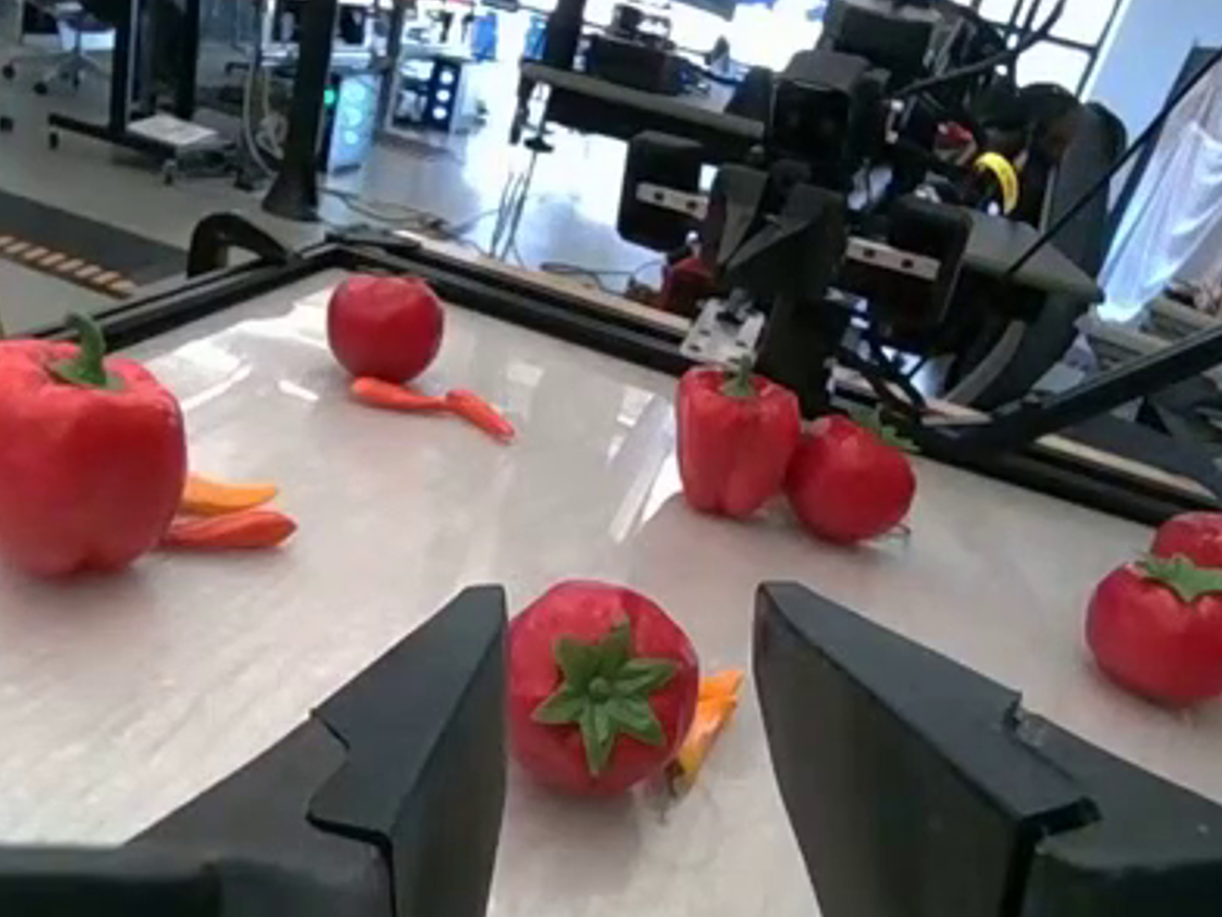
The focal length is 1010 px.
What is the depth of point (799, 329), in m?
0.705
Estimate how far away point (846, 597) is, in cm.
49.5
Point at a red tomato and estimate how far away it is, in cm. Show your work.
Pixel: (603, 659)
Edge pixels: (601, 584), (601, 793)
Size in the image = 793 - 584 = 209 px
True size ≈ 6.3 cm
Distance = focal length × true size / size in the image = 1010 × 6.3 / 209 = 30.4 cm
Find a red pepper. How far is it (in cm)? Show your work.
Pixel: (70, 438)
Edge pixels: (59, 343), (88, 569)
Size in the image = √((88 - 59)² + (569 - 343)²) = 228 px
True size ≈ 8.1 cm
Distance = focal length × true size / size in the image = 1010 × 8.1 / 228 = 35.9 cm
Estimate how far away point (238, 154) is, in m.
4.631
